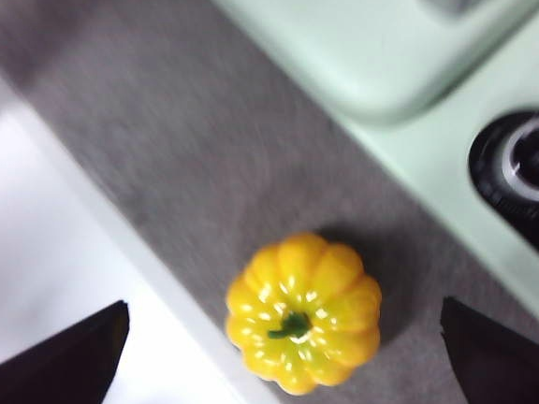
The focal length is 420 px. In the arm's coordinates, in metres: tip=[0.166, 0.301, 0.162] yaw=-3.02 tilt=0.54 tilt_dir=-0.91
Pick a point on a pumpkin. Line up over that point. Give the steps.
Pumpkin: pixel (304, 311)
Going straight down, the gripper lands at: (339, 286)
Gap right in the image ≈ -0.018 m
Gap up in the image ≈ -0.013 m
Image right, in the arm's axes = (cos(yaw), sin(yaw)) = (cos(-3.02), sin(-3.02)) = (-0.993, -0.121)
Image up, in the arm's axes = (-sin(yaw), cos(yaw)) = (0.121, -0.993)
Move = gap right × image right + gap up × image up = -0.018 × (-0.993, -0.121) + (-0.013) × (0.121, -0.993) = (0.016, 0.015) m
Target = tip + move = (0.166, 0.301) + (0.016, 0.015) = (0.182, 0.316) m
Length of the move = √(0.016² + 0.015²) = 0.022 m
Lined up before moving (within 0.02 m)? 0.022 ≥ 0.02, so no
